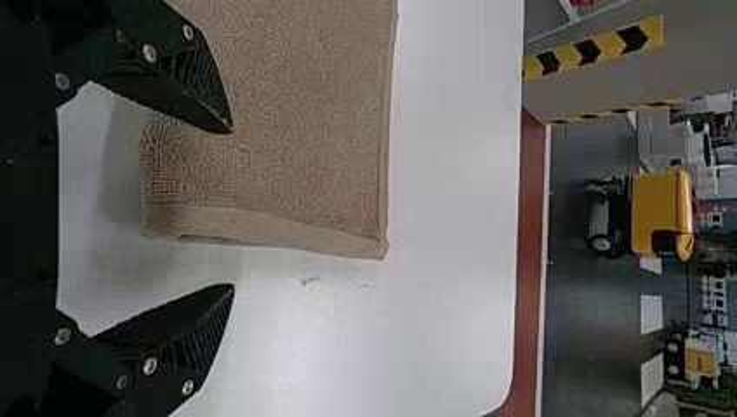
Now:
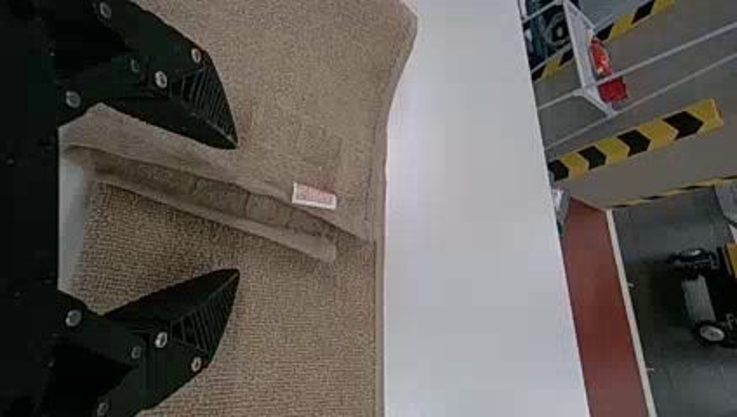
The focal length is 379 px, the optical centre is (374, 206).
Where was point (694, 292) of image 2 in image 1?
[598, 212]
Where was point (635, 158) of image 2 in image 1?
[583, 69]
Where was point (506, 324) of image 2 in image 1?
[477, 47]
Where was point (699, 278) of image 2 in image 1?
[605, 202]
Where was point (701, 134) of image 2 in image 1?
[644, 51]
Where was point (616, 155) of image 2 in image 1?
[568, 63]
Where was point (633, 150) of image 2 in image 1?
[584, 59]
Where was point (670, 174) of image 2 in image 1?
[608, 92]
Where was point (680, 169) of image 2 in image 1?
[618, 88]
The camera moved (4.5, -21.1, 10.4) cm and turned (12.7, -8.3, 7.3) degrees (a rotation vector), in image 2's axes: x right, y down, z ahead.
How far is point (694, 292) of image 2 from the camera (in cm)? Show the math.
Same point in image 1: (598, 212)
Lens distortion: small
Corrected for the turn = (598, 212) rotated by (-12.7, 8.3, -7.3) degrees = (690, 266)
Parallax in y = 266 - 292 = -26 px
Pixels from centre = 266 - 206 = 60 px
Depth = (focal length * move down - pixels from centre * move ahead) / parallax = (379 * (-21.1) - 60 * 10.4) / (-26) = (-7996.9 - 624) / (-26) = -8620.9 / (-26) = 331.6 cm
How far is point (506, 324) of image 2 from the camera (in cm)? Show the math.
Same point in image 1: (477, 47)
Lens distortion: small
Corrected for the turn = (477, 47) rotated by (-12.7, 8.3, -7.3) degrees = (514, 119)
Parallax in y = 119 - 324 = -205 px
Pixels from centre = 119 - 206 = -87 px
Depth = (focal length * move down - pixels from centre * move ahead) / parallax = (379 * (-21.1) - (-87) * 10.4) / (-205) = (-7996.9 - (-904.8)) / (-205) = -7092.1 / (-205) = 34.6 cm
